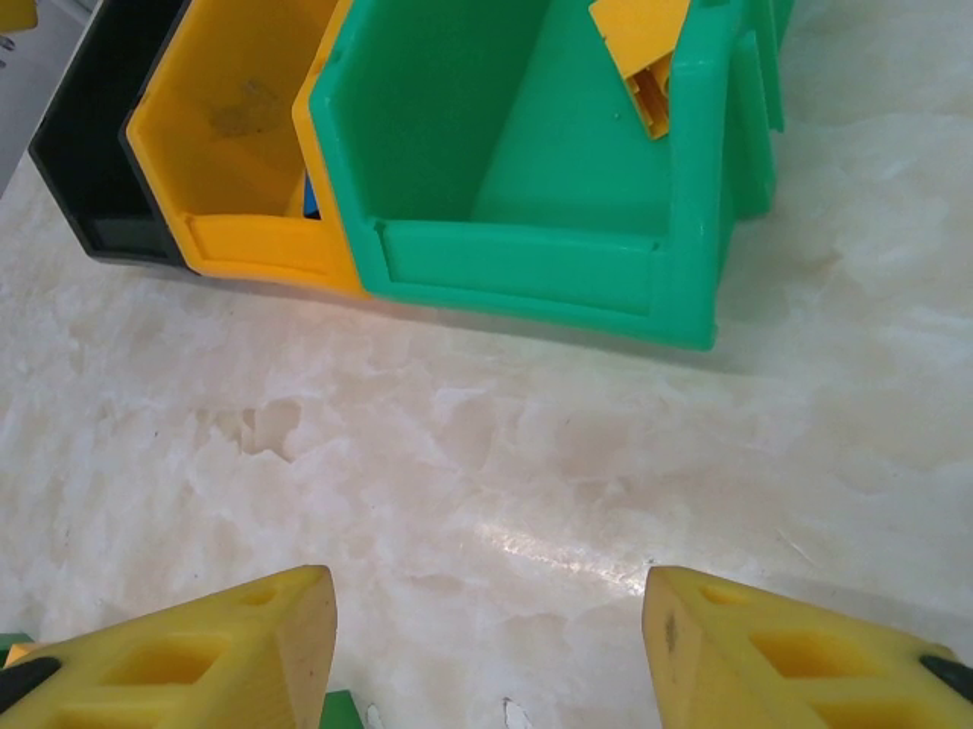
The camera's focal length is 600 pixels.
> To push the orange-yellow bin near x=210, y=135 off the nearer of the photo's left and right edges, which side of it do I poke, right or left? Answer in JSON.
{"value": "right"}
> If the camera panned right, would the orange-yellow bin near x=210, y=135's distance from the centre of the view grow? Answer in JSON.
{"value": "yes"}
